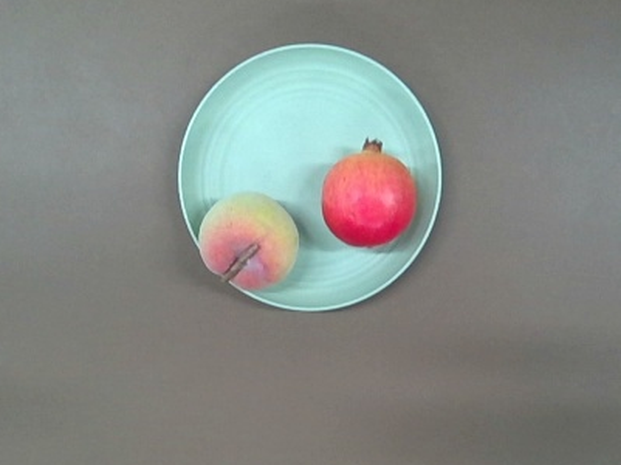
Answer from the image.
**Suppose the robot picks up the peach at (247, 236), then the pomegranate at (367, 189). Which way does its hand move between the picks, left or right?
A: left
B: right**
B: right

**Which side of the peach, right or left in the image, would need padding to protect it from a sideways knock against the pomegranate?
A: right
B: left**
A: right

